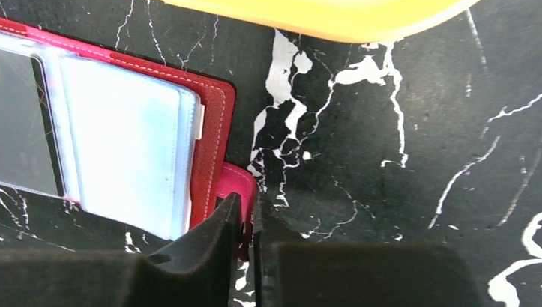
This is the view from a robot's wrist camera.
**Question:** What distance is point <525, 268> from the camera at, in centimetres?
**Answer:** 16.2 cm

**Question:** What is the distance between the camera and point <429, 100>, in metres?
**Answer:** 0.130 m

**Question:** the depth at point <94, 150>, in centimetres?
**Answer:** 16.7 cm

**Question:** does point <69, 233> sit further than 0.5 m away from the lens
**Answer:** no

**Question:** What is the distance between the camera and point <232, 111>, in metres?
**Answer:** 0.147 m

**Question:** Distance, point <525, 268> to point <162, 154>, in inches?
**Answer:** 7.4 in

